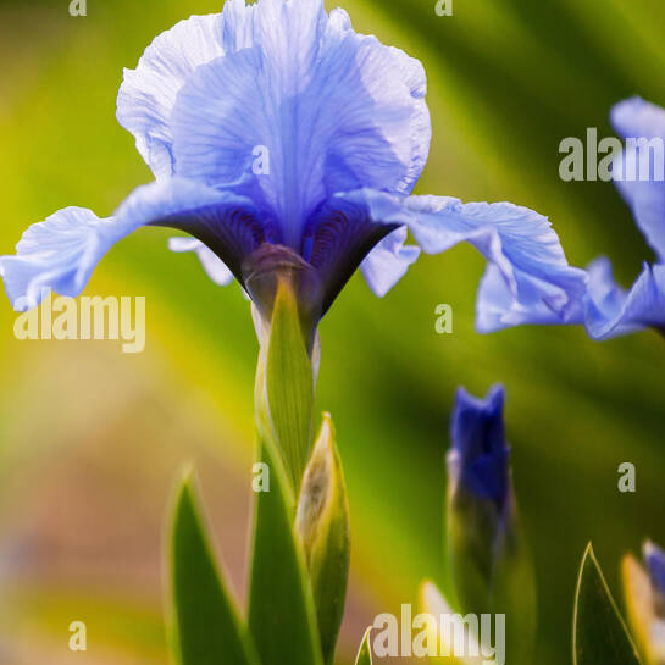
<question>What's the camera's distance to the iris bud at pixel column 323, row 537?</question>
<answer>273mm</answer>
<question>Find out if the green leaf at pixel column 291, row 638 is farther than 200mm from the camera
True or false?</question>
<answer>true</answer>
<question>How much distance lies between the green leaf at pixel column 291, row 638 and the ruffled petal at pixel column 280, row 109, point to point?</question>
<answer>80mm</answer>
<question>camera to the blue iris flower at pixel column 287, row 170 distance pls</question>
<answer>276mm</answer>
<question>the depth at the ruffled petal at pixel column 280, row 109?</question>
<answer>273mm</answer>
